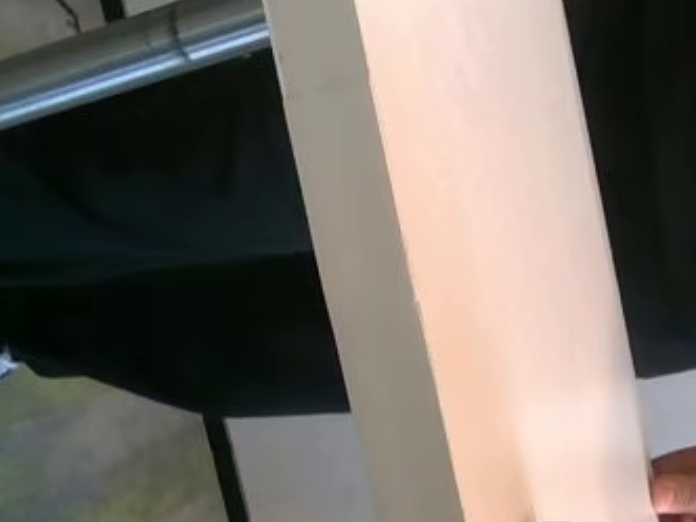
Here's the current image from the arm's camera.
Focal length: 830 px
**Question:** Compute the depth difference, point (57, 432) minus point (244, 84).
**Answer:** Roughly 0.557 m farther from the camera.

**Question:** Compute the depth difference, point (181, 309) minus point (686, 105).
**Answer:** Roughly 0.296 m farther from the camera.

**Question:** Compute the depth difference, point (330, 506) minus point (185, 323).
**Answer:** Roughly 0.654 m farther from the camera.

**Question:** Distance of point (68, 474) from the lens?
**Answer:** I'd say 1.161 m.

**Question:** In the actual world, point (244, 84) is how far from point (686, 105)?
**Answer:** Somewhere around 0.306 m.

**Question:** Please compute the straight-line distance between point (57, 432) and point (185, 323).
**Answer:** They're about 0.445 m apart.

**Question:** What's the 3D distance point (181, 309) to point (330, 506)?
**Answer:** approx 0.772 m

